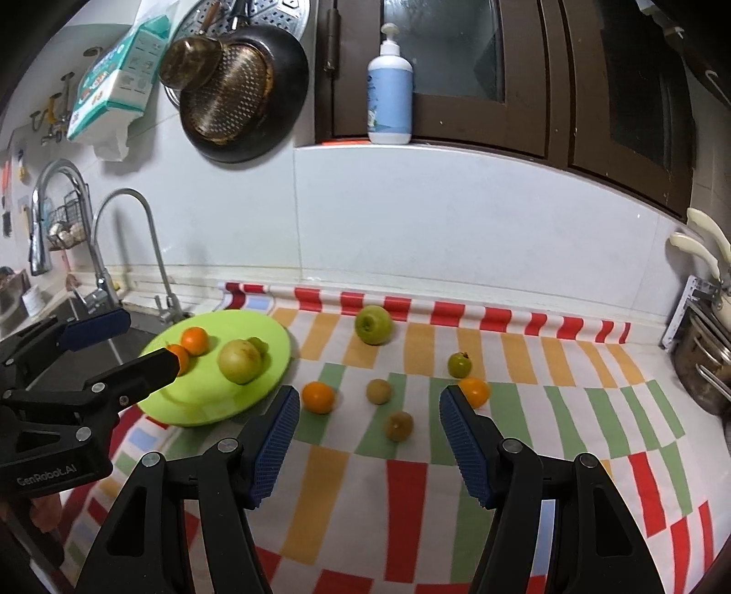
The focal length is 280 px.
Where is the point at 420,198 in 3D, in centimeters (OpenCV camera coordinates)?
(6.6, -15.1, 34.0)

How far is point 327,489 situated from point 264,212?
0.374m

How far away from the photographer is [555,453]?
21.1cm

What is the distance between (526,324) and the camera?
375 millimetres

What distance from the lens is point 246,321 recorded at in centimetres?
38.1

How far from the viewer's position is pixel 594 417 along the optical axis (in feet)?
0.783

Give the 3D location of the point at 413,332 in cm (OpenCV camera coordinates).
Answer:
(6.1, 2.6, 38.9)

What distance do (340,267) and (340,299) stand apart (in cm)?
5.0

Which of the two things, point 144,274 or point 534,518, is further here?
point 144,274

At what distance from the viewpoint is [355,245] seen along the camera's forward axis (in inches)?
15.44

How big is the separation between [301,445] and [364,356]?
0.143m

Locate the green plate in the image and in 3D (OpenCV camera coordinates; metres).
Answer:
[200,407], at (-0.177, 0.098, 0.246)

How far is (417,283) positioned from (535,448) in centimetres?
27.2

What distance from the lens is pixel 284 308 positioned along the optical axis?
44.2 cm

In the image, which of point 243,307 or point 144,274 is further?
point 144,274

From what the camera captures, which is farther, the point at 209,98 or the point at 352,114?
the point at 352,114

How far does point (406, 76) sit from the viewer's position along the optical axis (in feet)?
0.864

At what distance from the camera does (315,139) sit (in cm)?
37.4

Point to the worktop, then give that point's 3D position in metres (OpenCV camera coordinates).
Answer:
(411, 494), at (0.034, 0.147, 0.194)
